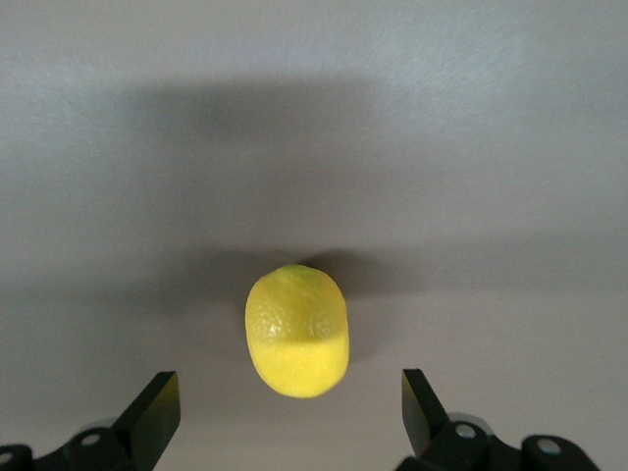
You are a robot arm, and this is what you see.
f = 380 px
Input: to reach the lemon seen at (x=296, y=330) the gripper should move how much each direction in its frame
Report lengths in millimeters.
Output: 0 right, 3 up, 45 forward
